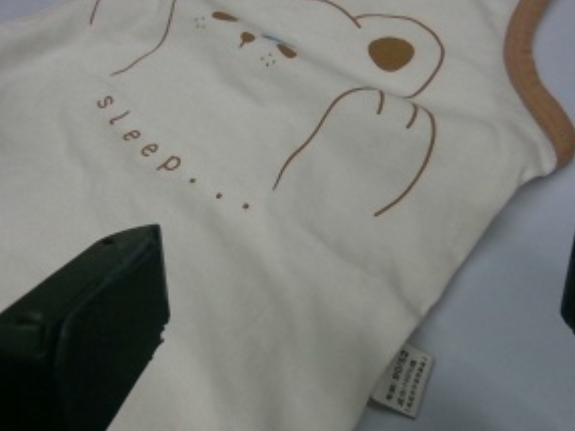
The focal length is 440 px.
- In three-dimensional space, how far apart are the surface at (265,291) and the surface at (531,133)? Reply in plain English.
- Roughly 0.12 metres.
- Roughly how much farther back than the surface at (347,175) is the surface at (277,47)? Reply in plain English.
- Close to 0.04 metres.
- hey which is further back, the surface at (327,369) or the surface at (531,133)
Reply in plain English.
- The surface at (531,133), it's more distant.
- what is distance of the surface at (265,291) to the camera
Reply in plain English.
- Its depth is about 0.16 metres.
